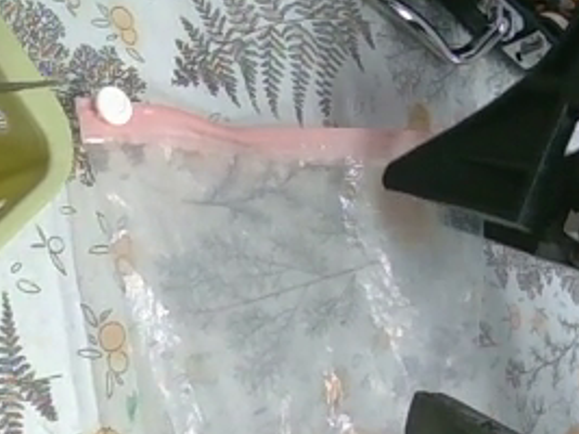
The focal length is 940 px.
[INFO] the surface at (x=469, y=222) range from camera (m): 0.563
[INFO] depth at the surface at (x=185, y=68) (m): 0.410
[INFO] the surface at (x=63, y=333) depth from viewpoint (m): 0.333
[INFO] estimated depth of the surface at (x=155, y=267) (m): 0.373
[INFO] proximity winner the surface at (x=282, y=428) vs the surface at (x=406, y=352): surface at (x=282, y=428)
